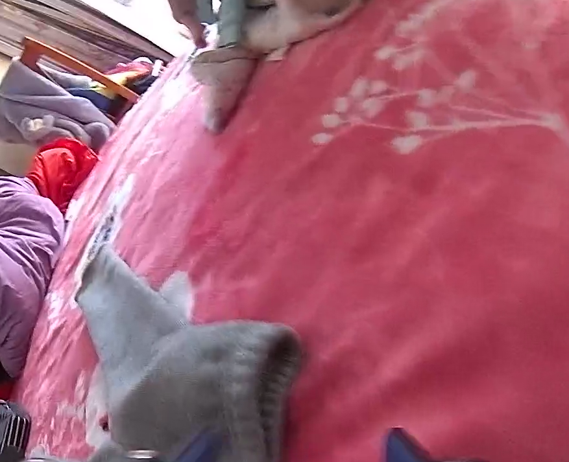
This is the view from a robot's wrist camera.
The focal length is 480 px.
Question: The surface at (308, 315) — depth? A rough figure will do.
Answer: around 25 centimetres

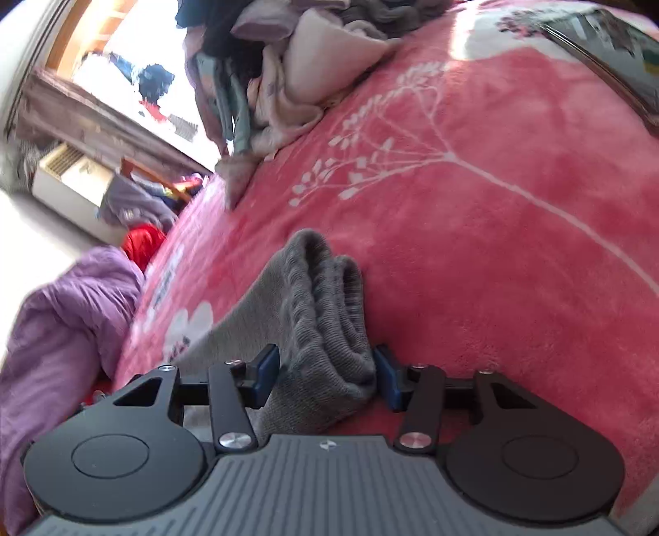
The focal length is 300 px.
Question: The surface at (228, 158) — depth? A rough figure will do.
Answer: around 46 centimetres

